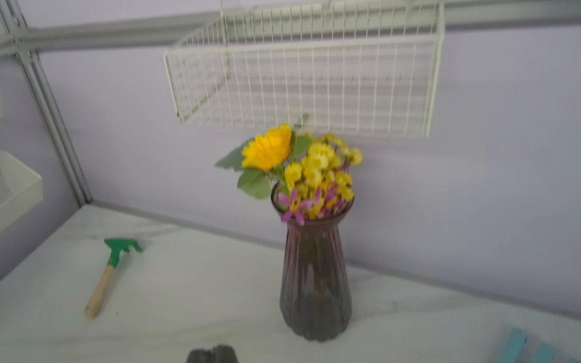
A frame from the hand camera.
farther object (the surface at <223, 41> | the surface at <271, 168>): the surface at <223, 41>
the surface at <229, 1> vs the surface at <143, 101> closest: the surface at <229, 1>
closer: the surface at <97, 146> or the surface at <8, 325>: the surface at <8, 325>
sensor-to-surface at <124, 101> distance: 64.1 cm
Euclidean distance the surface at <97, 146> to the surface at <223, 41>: 43.3 cm
